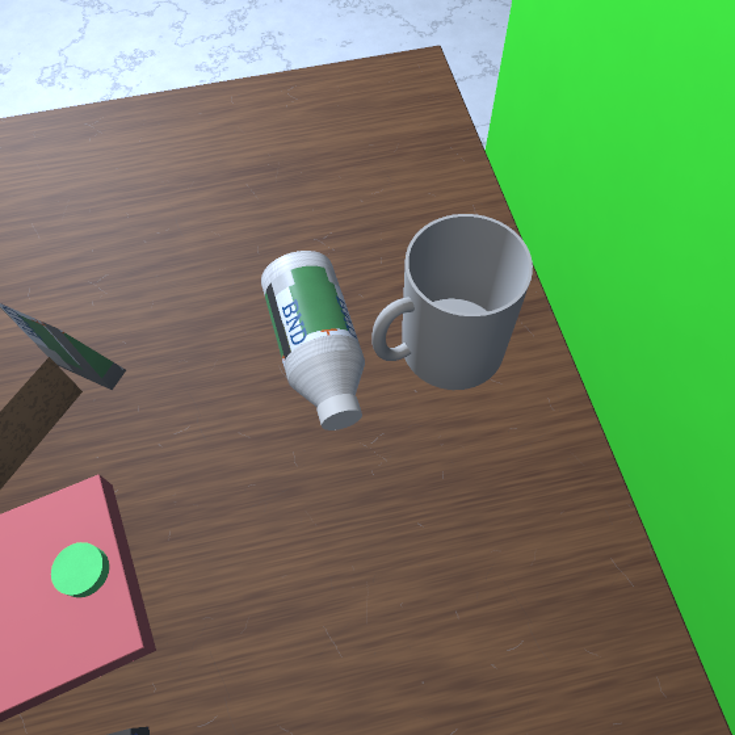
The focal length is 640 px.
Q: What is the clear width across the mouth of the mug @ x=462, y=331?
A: 7.8 centimeters
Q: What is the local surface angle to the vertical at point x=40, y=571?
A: 90°
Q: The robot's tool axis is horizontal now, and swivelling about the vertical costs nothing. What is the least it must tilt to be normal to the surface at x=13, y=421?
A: 0°
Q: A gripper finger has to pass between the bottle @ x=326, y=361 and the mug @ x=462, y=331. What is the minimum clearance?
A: 1.0 centimeters
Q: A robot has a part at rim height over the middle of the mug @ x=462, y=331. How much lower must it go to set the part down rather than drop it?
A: 10.0 centimeters
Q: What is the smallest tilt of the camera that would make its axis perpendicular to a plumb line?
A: 62°
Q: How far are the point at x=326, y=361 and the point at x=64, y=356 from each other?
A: 19.8 centimeters
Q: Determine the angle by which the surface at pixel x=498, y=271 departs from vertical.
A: 0°
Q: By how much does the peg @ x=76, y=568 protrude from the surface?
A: 1.2 centimeters
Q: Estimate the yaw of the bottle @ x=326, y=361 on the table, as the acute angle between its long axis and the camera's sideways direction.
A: 73°
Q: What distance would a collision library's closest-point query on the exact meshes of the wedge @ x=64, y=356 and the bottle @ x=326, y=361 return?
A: 12.3 centimeters
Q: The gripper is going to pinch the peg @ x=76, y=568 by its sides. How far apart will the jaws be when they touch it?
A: 3.2 centimeters
